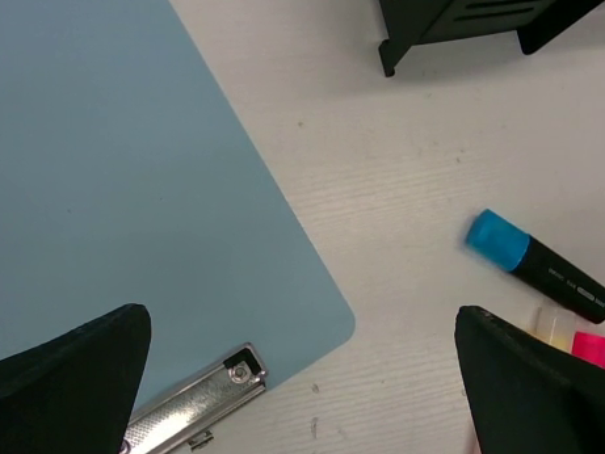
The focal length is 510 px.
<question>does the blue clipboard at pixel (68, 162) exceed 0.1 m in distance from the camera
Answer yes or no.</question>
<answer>yes</answer>
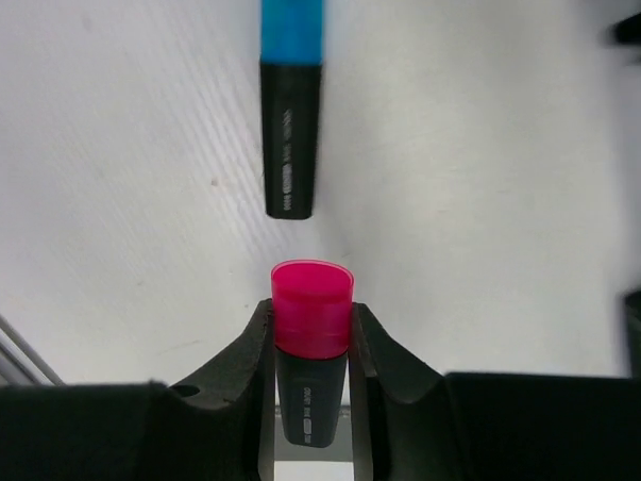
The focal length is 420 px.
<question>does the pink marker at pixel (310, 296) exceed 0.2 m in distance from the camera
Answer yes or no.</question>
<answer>no</answer>
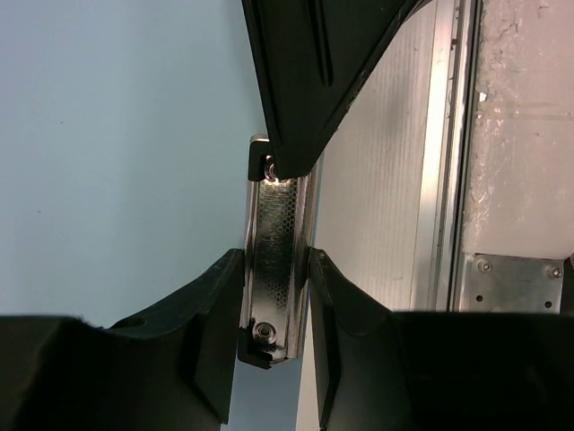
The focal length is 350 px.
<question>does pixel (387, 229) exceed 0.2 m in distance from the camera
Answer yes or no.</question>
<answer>yes</answer>
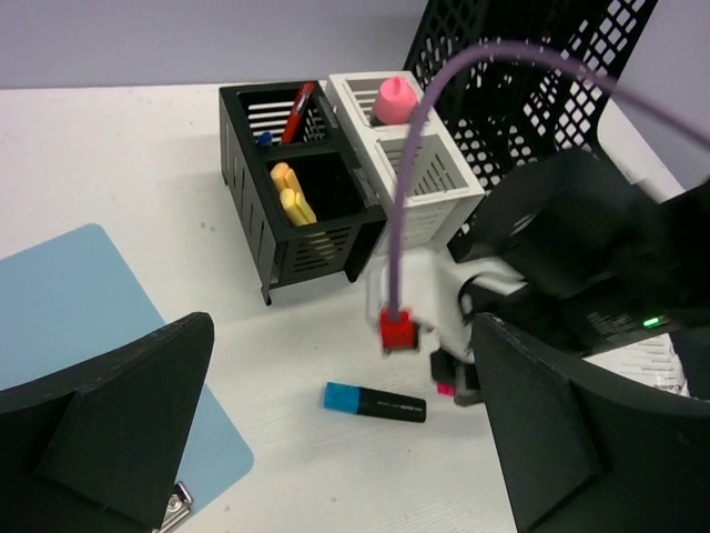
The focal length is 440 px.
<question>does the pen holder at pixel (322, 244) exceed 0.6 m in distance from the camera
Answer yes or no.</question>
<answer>no</answer>
